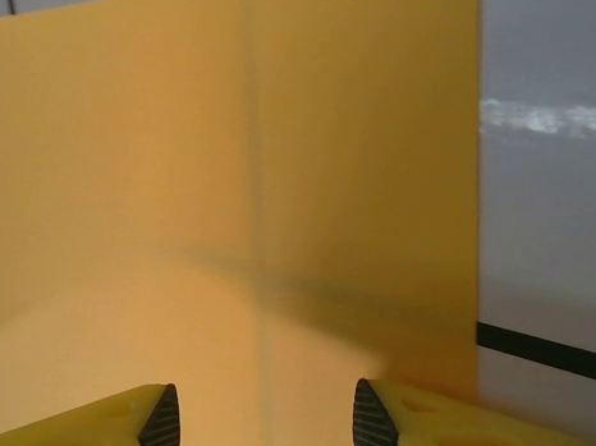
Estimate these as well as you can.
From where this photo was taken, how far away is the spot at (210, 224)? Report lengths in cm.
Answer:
11.3 cm
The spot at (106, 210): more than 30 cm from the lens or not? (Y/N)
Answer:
N
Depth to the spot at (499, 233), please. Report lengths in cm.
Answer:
7.6 cm
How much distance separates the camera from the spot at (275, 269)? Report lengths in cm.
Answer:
10.4 cm
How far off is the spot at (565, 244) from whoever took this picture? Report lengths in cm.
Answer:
7.1 cm
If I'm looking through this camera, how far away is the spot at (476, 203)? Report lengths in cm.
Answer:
7.7 cm
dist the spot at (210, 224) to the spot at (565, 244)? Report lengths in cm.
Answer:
7.0 cm
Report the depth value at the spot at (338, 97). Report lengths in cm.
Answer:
8.6 cm
